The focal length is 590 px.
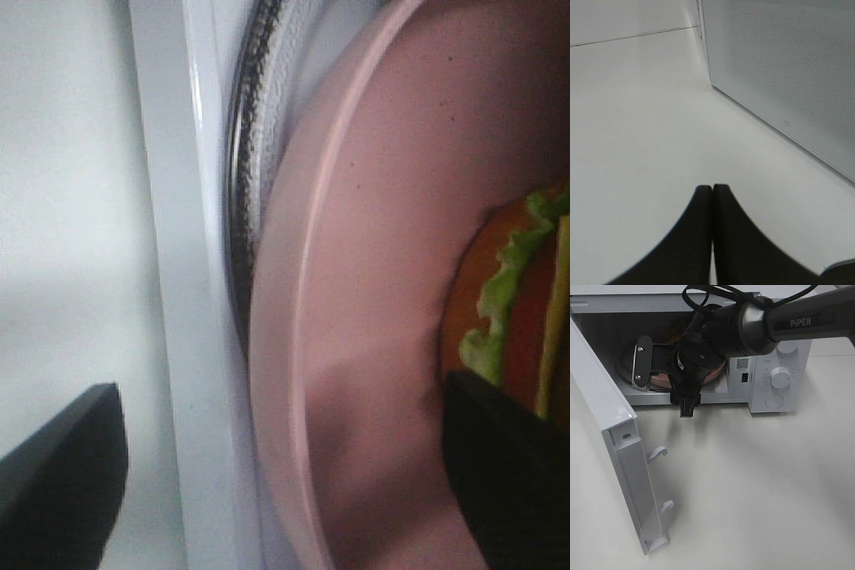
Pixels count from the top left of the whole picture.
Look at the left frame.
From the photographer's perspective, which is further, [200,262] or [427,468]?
[427,468]

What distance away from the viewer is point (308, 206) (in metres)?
0.12

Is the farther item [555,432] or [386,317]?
[386,317]

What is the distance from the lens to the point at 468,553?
0.19 m

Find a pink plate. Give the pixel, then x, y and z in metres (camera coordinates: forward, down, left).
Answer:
(395, 178), at (0.175, -0.031, -0.033)

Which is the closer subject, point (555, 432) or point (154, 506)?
point (555, 432)

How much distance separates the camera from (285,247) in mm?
122

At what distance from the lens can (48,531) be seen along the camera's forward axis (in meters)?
0.09

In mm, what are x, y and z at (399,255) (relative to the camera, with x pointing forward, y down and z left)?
(179, -9, -35)

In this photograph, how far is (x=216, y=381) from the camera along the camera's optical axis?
5.94 inches

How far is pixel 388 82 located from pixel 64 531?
0.447ft

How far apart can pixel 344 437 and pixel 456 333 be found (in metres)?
0.05

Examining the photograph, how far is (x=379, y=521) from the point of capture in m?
0.17

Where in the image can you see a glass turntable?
(250, 156)

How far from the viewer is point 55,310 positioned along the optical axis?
0.547 feet

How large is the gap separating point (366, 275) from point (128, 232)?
0.07 meters

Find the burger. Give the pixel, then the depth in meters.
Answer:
(544, 322), 0.161 meters

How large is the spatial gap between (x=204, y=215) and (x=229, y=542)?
8.5 cm

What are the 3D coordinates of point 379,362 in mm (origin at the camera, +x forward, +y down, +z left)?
(177, 23, -28)

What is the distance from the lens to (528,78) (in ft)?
0.66
